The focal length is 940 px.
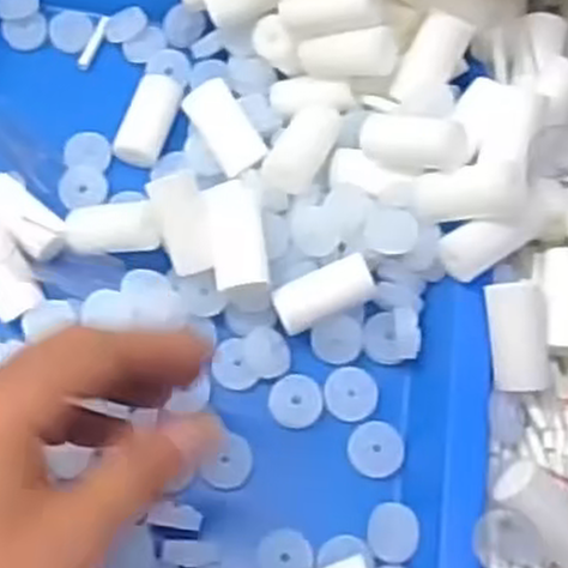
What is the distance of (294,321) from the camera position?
1.231 ft

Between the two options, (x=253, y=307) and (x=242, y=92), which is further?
(x=242, y=92)

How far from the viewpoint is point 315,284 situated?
376 millimetres

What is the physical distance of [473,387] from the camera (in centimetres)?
36.5

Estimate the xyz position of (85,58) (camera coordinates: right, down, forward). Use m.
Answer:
(-0.095, -0.108, 0.441)

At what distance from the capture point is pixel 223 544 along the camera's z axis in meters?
0.36

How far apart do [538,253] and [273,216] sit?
0.11 m

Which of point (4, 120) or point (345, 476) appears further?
point (4, 120)

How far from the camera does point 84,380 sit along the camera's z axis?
274 mm

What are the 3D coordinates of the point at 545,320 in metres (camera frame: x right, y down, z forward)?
(0.099, 0.013, 0.368)

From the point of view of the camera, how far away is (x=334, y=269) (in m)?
0.38

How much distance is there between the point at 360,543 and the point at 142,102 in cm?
21.0

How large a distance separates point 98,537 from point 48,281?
0.15 m

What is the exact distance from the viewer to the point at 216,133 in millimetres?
402

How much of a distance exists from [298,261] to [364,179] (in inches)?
1.75

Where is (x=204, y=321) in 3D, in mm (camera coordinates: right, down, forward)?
(-33, 15, 389)

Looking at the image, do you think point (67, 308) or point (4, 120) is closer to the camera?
point (67, 308)

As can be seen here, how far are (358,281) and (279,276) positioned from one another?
0.111ft

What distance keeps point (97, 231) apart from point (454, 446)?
0.538 feet

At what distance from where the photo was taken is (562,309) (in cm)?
37.9

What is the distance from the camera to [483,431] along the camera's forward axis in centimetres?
36.1
